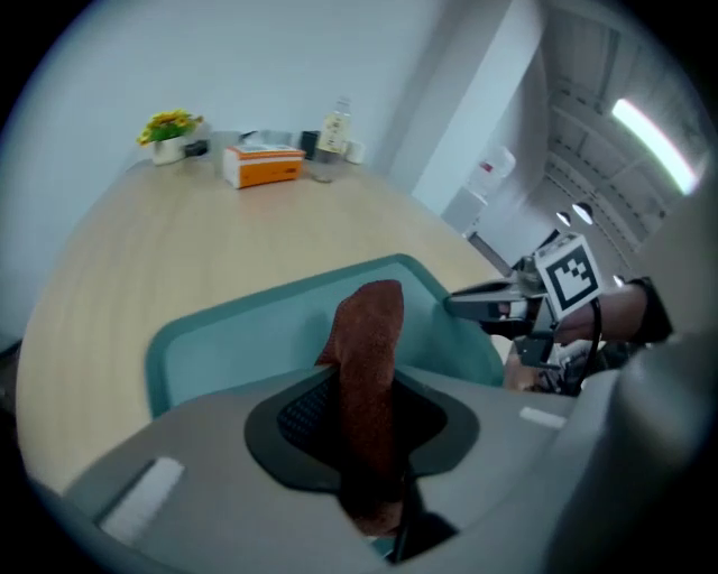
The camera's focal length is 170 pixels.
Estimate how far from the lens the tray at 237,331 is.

About 13.3 centimeters

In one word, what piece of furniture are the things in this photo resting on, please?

Table

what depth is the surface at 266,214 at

About 24.9 centimeters

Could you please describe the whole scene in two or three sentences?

A gripper holds a brown cloth over a teal tray on a light wooden table. Towards the back of the table are a small pot of yellow flowers, an orange and white box, a clear bottle and a few other small items. On the right, a hand is near another gripper device with a black and white square marker on it.

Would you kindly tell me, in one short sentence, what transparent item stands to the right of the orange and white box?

A clear bottle with a label stands to the right of the box.

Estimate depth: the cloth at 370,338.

About 9.4 centimeters

